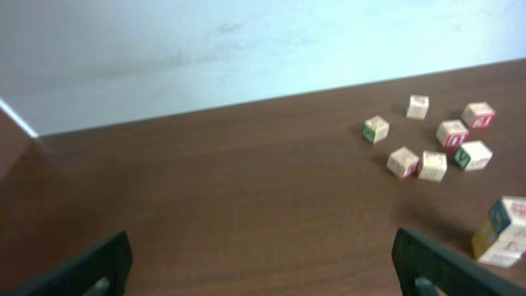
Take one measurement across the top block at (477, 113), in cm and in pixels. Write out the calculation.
Real size: about 4.5 cm
Edge pixels: (477, 102), (479, 128)
Size in pixels = sqrt((479 - 477)^2 + (128 - 102)^2) = 26 px
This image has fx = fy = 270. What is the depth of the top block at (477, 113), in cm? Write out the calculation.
Distance from the camera = focal length * real size / size in pixels = 270 * 4.5 / 26 = 46.7 cm
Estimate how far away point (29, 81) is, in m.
0.549
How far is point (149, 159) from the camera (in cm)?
53.5
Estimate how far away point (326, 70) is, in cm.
58.4
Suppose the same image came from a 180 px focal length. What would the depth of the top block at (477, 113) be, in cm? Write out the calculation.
Distance from the camera = focal length * real size / size in pixels = 180 * 4.5 / 26 = 31.2 cm
